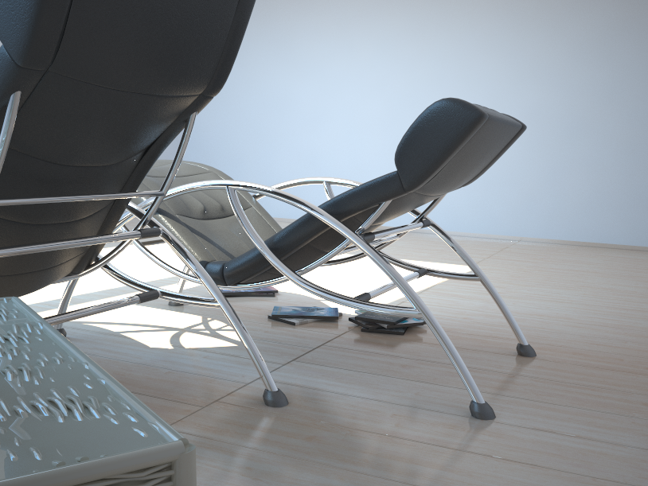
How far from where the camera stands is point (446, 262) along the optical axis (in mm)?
5251

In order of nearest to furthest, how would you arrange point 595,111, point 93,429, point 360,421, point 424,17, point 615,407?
point 93,429 → point 360,421 → point 615,407 → point 595,111 → point 424,17

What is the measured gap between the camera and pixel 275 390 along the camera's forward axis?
2177 mm

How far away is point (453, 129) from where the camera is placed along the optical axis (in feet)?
6.83

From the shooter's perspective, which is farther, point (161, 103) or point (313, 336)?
point (313, 336)

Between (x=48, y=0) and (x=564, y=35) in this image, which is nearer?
(x=48, y=0)

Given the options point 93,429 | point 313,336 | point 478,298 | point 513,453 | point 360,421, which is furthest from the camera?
point 478,298

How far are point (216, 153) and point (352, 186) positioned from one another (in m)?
5.40

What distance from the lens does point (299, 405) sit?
7.14 feet

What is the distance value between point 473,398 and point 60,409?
1.60 metres

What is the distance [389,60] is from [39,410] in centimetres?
684

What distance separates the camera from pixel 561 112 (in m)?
6.50

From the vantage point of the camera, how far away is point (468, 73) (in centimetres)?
685

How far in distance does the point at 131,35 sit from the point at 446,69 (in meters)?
5.64

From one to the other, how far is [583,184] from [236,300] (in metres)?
4.09

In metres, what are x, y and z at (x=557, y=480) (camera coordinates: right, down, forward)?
(0.57, 0.58, 1.70)

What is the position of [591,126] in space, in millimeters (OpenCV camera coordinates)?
(2462, -1069, 6398)

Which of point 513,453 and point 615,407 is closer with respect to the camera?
point 513,453

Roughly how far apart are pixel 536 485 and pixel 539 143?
540cm

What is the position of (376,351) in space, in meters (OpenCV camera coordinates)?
(0.21, 0.43, 2.80)

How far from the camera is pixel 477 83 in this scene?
6.82 metres

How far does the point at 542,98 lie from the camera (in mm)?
6565

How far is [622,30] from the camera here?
20.4 ft
